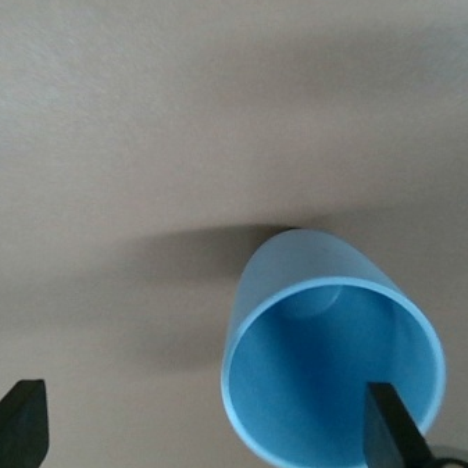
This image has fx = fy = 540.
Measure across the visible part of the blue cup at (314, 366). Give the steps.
Physical span: about 7.3 cm
Opposite edges: (242, 439), (395, 286)
Apparent span = sqrt((395 - 242)^2 + (439 - 286)^2) = 216 px
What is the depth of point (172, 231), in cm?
27.5
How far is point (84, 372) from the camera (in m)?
0.29
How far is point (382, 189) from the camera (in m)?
0.27
